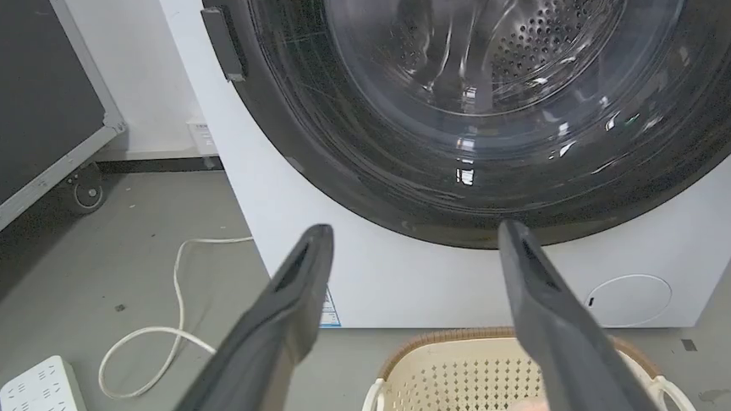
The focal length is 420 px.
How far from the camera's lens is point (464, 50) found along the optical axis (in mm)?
403

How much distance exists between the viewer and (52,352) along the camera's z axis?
2.489 feet

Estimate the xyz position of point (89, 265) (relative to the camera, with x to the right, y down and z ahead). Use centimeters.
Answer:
(-58.0, 12.9, 94.4)

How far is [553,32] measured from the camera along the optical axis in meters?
0.372

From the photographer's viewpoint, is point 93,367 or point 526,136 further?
point 93,367

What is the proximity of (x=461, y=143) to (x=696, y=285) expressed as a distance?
1.211 ft

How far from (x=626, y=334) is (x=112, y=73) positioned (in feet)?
4.028

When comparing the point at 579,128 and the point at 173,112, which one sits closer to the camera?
the point at 579,128

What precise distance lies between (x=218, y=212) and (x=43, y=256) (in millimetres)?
388

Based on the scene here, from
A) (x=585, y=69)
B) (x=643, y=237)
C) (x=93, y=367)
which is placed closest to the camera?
(x=585, y=69)

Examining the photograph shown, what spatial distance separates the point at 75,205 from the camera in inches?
43.05

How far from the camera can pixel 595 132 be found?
1.207 feet

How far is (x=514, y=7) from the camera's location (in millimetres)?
369

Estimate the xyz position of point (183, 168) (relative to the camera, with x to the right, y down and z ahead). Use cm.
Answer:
(-49.8, -10.0, 121.2)

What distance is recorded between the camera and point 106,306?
32.61 inches

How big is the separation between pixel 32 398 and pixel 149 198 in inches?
22.42

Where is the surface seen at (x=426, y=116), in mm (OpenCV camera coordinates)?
(65, -95, 439)

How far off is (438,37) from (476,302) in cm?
34.6

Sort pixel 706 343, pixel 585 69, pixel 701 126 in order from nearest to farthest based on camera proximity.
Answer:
pixel 701 126
pixel 585 69
pixel 706 343

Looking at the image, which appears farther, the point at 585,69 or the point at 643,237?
the point at 643,237

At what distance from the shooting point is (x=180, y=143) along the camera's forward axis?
3.830 feet

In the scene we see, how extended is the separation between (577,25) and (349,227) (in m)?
0.328

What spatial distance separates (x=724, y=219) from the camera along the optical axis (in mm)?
407
